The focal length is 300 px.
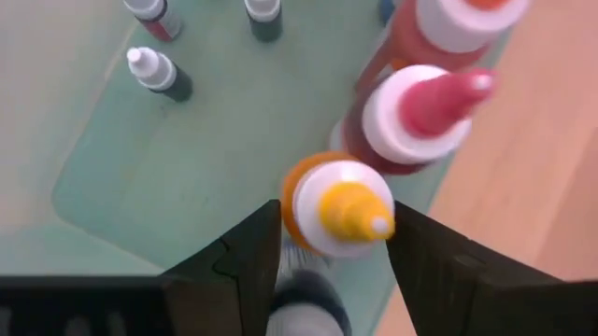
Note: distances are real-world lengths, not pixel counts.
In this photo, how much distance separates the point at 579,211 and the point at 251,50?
8.57 inches

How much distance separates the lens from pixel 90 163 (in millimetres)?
175

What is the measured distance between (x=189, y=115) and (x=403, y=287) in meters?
0.15

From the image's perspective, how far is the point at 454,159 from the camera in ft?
0.59

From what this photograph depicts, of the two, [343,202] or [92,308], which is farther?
[343,202]

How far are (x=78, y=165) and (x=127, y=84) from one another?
0.06m

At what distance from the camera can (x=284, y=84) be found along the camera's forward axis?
181 millimetres

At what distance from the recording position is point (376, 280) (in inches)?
6.89

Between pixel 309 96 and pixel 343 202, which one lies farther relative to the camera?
pixel 309 96

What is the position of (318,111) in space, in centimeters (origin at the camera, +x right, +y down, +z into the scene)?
(1.3, -3.4, 18.0)

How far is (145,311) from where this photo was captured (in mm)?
37

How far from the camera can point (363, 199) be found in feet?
0.23

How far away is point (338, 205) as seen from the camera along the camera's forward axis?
0.07 m

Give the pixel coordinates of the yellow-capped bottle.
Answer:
(308, 187)

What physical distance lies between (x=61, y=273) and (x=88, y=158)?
6.7 cm

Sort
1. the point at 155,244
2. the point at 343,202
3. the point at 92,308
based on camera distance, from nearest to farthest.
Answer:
1. the point at 92,308
2. the point at 343,202
3. the point at 155,244

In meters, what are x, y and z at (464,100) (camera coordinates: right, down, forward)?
(0.034, -0.014, 0.060)

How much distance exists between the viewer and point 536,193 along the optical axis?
18.0 cm
